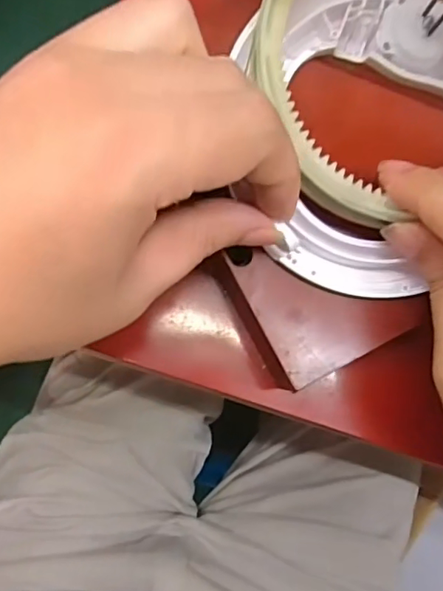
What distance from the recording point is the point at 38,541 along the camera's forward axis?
0.393 metres

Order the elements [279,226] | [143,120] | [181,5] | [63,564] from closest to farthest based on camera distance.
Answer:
1. [143,120]
2. [181,5]
3. [279,226]
4. [63,564]

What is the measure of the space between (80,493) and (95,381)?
9.7cm

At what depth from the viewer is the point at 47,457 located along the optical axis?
42.1 centimetres

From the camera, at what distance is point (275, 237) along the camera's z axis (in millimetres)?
209

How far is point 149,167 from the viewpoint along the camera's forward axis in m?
0.144

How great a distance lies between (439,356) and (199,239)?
0.104 meters

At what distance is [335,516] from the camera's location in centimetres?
49.8

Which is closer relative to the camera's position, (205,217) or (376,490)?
(205,217)

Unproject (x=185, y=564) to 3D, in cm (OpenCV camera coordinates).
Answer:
(-2.8, 20.9, 39.0)

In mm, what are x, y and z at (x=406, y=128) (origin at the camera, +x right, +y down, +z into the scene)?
(78, -69, 246)

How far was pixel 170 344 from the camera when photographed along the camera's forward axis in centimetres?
25.6

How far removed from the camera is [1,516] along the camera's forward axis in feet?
1.336

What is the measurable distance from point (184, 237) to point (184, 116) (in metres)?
0.048

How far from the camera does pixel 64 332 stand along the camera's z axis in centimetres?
16.1

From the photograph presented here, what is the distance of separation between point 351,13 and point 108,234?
159 mm

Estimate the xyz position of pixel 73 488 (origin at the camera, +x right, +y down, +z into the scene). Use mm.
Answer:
(-120, 156, 408)

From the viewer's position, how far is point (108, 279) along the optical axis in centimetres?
15.5

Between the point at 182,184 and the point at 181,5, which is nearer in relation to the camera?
the point at 182,184

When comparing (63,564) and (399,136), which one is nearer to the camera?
(399,136)

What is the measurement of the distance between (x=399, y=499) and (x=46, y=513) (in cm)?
31.9

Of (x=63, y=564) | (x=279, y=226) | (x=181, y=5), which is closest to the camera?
(x=181, y=5)

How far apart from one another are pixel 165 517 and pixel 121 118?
1.248ft
